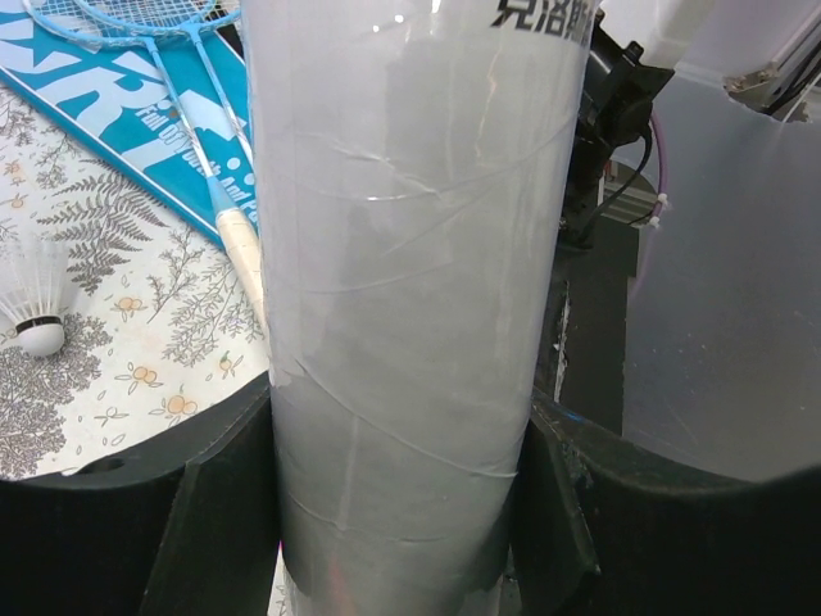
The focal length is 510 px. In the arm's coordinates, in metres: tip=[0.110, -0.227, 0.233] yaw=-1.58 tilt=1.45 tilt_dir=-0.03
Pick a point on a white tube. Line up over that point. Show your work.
White tube: at (414, 121)
Going straight down, the gripper lands at: (395, 373)
Gap right in the image ≈ -0.011 m, ignoring height (the point only appears right of the landing spot because of the viewpoint)
Gap up in the image ≈ -0.007 m, ignoring height (the point only appears above the landing spot because of the viewpoint)
Image right, in the arm's axes = (cos(yaw), sin(yaw)) = (cos(-1.58), sin(-1.58)) = (-0.009, -1.000)
Image up, in the arm's axes = (-sin(yaw), cos(yaw)) = (1.000, -0.009)
Move = gap right × image right + gap up × image up = -0.011 × (-0.009, -1.000) + (-0.007) × (1.000, -0.009) = (-0.007, 0.011) m
Goal = tip + move = (0.110, -0.227) + (-0.007, 0.011) = (0.103, -0.216) m
Distance to move = √((-0.007)² + 0.011²) = 0.013 m
Lined up before the move (within 0.02 m)? 0.013 < 0.02, so yes
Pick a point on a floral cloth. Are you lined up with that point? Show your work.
Floral cloth: at (163, 334)
Going straight down, the gripper lands at: (395, 373)
Gap right in the image ≈ -0.145 m
Gap up in the image ≈ 0.122 m
Image right, in the arm's axes = (cos(yaw), sin(yaw)) = (cos(-1.58), sin(-1.58)) = (-0.009, -1.000)
Image up, in the arm's axes = (-sin(yaw), cos(yaw)) = (1.000, -0.009)
Move = gap right × image right + gap up × image up = -0.145 × (-0.009, -1.000) + 0.122 × (1.000, -0.009) = (0.123, 0.144) m
Goal = tip + move = (0.110, -0.227) + (0.123, 0.144) = (0.233, -0.083) m
Distance to move = √(0.123² + 0.144²) = 0.189 m
Lined up (within 0.02 m)? 0.189 ≥ 0.02, so no
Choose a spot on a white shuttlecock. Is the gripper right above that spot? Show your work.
White shuttlecock: at (32, 263)
Going straight down, the gripper lands at: (395, 373)
Gap right in the image ≈ -0.252 m
Gap up in the image ≈ 0.169 m
Image right, in the arm's axes = (cos(yaw), sin(yaw)) = (cos(-1.58), sin(-1.58)) = (-0.009, -1.000)
Image up, in the arm's axes = (-sin(yaw), cos(yaw)) = (1.000, -0.009)
Move = gap right × image right + gap up × image up = -0.252 × (-0.009, -1.000) + 0.169 × (1.000, -0.009) = (0.171, 0.250) m
Goal = tip + move = (0.110, -0.227) + (0.171, 0.250) = (0.281, 0.023) m
Distance to move = √(0.171² + 0.250²) = 0.303 m
Lined up (within 0.02 m)? 0.303 ≥ 0.02, so no
